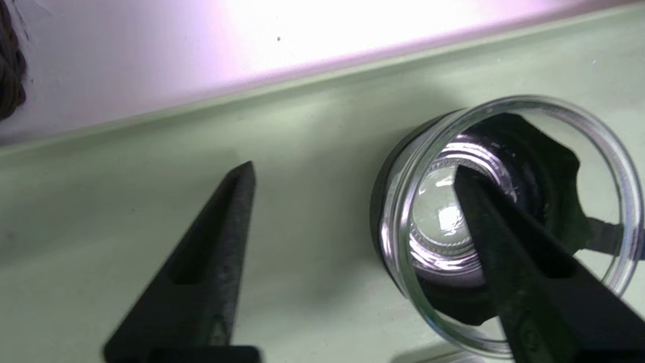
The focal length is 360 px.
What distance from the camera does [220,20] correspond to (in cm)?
14.0

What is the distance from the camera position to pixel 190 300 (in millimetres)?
71

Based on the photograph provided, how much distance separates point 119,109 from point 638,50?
224 millimetres

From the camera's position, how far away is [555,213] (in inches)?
4.92

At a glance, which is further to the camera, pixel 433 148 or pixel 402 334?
pixel 402 334

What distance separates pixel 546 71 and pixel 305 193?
0.118m

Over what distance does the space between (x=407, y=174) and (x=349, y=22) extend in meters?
0.075

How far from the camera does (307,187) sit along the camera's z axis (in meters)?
0.147

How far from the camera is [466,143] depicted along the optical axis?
140mm

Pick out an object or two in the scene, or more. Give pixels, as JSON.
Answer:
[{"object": "glass cup", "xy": [526, 125]}]

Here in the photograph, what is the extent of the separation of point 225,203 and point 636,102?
185 mm

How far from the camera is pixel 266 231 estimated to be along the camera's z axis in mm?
146

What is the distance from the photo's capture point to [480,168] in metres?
0.144

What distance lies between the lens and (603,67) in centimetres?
15.5

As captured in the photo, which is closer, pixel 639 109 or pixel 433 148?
pixel 433 148

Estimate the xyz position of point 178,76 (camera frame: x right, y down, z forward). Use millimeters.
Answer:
(-56, -41, 140)

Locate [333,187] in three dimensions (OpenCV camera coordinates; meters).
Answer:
(0.004, 0.003, 0.148)
